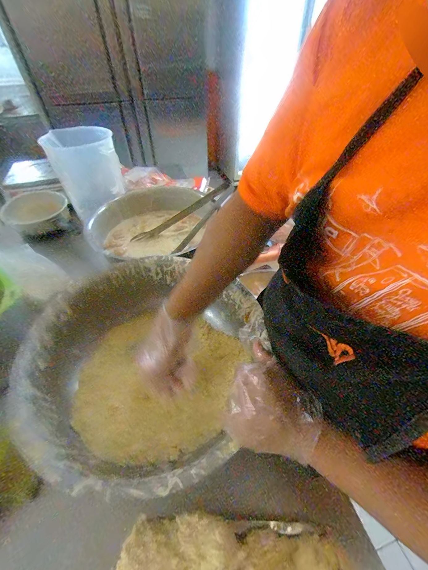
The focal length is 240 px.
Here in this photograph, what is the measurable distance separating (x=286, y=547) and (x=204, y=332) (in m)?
0.334

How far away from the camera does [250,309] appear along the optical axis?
0.433m

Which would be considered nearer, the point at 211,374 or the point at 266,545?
the point at 266,545

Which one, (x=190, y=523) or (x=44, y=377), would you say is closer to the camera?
(x=190, y=523)

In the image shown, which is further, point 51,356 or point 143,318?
point 143,318

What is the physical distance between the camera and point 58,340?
0.413 meters

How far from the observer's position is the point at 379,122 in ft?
0.554

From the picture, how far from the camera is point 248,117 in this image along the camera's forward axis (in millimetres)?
1704

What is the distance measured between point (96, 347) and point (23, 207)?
1.998ft

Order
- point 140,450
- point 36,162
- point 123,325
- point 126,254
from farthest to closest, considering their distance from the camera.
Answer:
point 36,162 > point 126,254 > point 123,325 > point 140,450

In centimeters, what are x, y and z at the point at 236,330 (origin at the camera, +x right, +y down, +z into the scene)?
(4.5, 9.1, 48.6)

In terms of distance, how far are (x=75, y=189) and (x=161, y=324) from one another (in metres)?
0.589

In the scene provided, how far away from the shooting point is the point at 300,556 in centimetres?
28.2

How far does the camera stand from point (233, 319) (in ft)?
1.603

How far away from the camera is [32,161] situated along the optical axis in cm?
91.4

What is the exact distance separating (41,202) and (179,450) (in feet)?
2.791

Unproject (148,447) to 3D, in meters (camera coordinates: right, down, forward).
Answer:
(-0.102, 0.252, 0.375)

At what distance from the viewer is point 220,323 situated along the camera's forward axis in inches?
20.84

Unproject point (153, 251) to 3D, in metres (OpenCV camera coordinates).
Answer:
(-0.169, -0.093, 0.675)

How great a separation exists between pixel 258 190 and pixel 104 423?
0.437m

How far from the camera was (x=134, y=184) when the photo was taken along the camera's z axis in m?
0.928

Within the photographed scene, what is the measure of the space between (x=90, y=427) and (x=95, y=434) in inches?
0.53

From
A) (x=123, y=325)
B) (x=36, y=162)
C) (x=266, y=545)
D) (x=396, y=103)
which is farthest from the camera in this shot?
(x=36, y=162)
